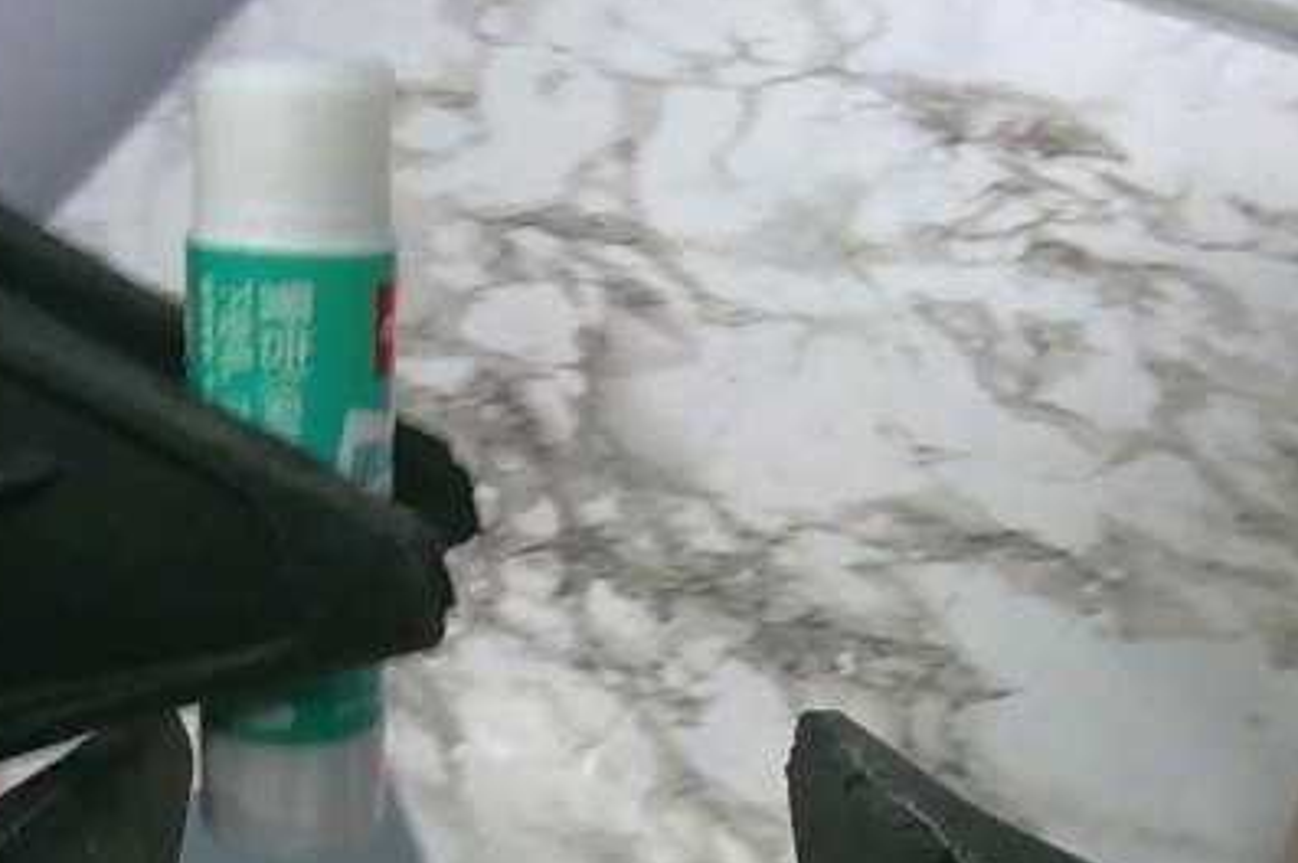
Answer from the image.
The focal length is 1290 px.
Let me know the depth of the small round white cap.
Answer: about 10.9 centimeters
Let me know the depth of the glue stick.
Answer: about 11.1 centimeters
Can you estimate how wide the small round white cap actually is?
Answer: about 1.7 centimeters
